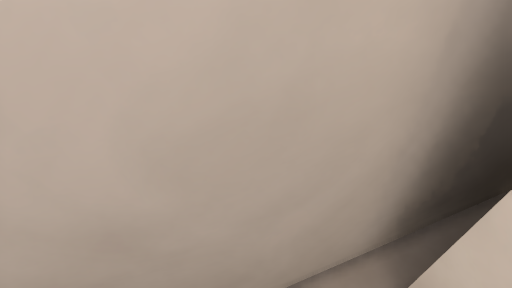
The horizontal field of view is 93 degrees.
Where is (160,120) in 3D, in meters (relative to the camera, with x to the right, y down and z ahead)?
(-0.102, -0.025, 0.261)

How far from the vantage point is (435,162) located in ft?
1.829

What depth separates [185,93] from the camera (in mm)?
250

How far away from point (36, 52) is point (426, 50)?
42.0 centimetres

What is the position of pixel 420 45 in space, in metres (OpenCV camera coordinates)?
(0.211, -0.126, 0.312)

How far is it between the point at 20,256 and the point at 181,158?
0.258m

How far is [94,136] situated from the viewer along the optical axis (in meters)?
0.248

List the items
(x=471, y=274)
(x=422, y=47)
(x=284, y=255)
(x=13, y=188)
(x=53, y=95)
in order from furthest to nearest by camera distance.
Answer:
(x=284, y=255) → (x=471, y=274) → (x=422, y=47) → (x=13, y=188) → (x=53, y=95)

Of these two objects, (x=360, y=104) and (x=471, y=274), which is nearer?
(x=360, y=104)

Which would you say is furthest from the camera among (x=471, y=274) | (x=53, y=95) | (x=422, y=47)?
(x=471, y=274)

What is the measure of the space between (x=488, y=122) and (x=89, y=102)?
0.707 meters

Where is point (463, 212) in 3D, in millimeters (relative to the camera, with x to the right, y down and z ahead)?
(776, 256, 911)

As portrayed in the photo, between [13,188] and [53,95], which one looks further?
[13,188]

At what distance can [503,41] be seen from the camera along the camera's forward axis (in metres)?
0.360

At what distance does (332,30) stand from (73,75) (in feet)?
0.819

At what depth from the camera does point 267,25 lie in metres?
0.232

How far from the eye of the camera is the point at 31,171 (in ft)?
0.823

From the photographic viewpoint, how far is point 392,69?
323 mm

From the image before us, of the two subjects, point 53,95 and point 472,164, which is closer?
point 53,95

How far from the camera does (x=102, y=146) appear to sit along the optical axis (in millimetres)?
259

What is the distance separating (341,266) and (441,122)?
60.5 cm

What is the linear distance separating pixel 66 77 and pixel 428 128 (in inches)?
21.24

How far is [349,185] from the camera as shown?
0.495 meters
